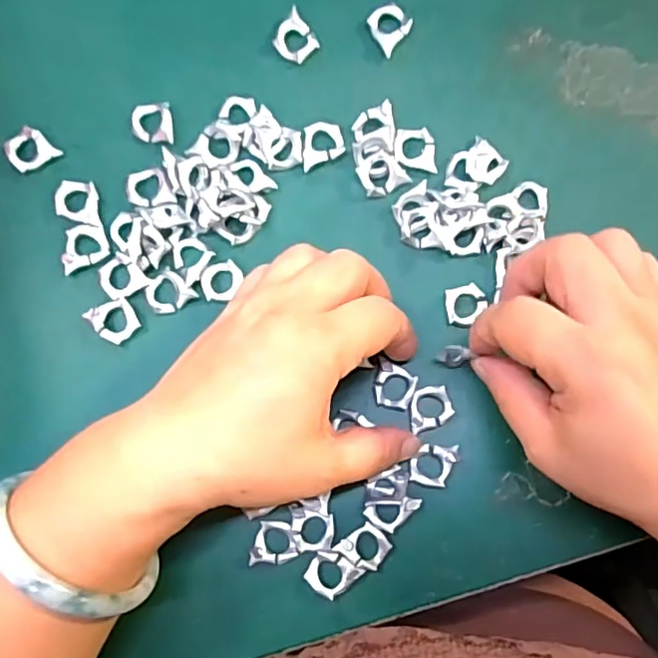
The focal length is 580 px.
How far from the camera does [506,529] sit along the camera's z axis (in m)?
0.256

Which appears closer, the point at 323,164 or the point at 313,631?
the point at 313,631

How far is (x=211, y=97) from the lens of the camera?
0.319 m

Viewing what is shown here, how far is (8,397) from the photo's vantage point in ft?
0.957

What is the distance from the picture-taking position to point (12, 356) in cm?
29.5

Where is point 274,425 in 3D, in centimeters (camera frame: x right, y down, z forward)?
(-1.9, 3.7, 21.1)

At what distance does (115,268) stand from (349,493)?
0.155m

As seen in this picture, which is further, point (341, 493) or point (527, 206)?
point (527, 206)

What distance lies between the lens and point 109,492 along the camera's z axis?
0.664 feet

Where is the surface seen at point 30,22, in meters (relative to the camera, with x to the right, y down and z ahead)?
(-0.146, -0.148, 0.337)

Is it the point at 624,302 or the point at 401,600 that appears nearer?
the point at 624,302

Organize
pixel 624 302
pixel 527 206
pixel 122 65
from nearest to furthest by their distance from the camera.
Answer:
pixel 624 302, pixel 527 206, pixel 122 65

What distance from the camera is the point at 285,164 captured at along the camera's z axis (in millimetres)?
305

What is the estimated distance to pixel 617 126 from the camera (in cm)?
30.1

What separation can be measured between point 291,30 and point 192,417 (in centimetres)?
21.1

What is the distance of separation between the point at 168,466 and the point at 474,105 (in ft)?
0.759

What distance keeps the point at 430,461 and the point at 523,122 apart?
17.7 centimetres

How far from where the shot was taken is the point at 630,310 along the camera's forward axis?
0.207m

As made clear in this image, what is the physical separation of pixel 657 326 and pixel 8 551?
24.3cm

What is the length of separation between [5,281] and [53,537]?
0.146 metres

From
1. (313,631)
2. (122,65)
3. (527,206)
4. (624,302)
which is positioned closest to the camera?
(624,302)

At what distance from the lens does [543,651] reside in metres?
0.194

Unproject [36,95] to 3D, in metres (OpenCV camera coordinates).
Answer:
(-0.141, -0.110, 0.325)
